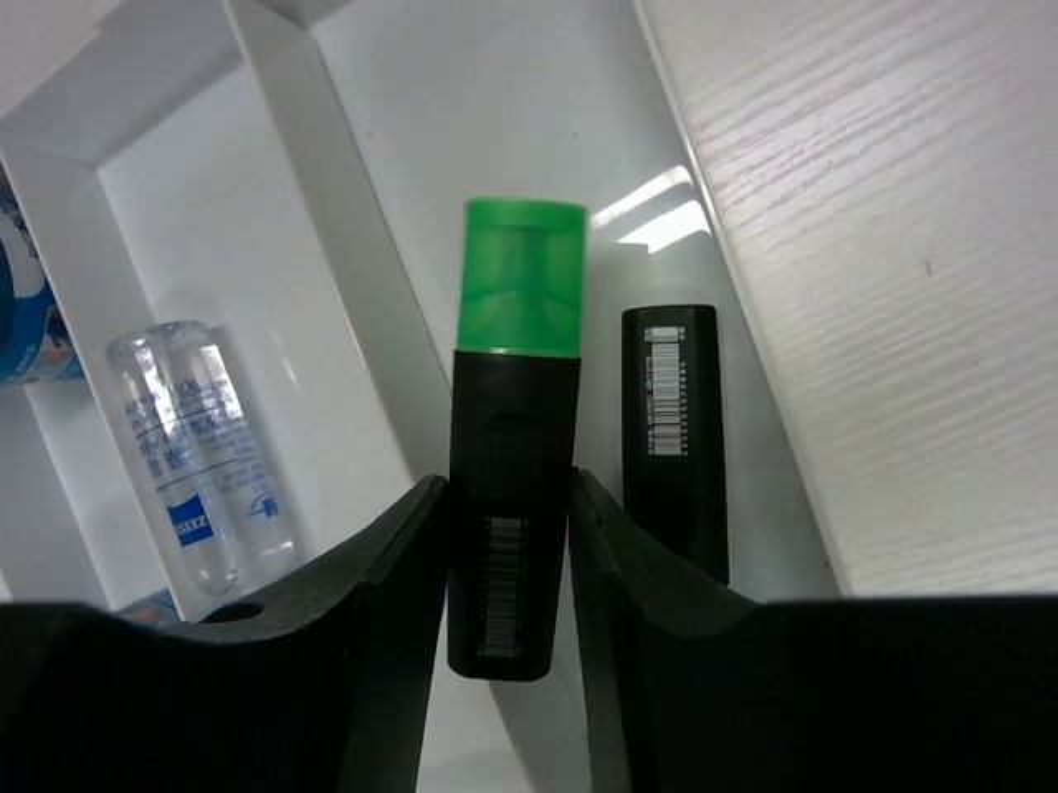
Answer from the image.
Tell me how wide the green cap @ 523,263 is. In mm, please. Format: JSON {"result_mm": 24}
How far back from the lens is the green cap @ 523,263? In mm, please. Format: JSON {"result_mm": 128}
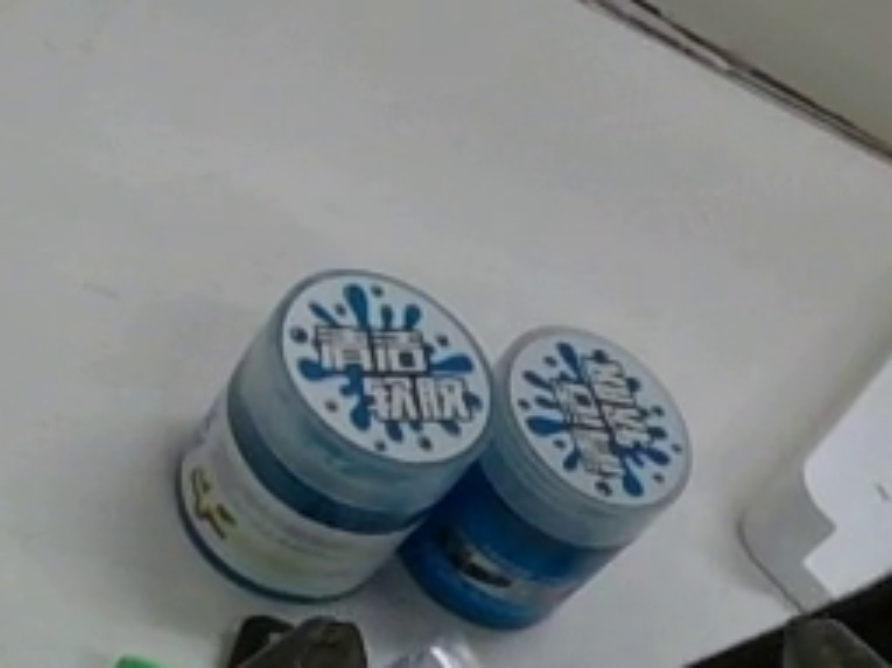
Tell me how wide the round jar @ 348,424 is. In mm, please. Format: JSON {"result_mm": 59}
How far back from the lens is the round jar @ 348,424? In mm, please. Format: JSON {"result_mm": 334}
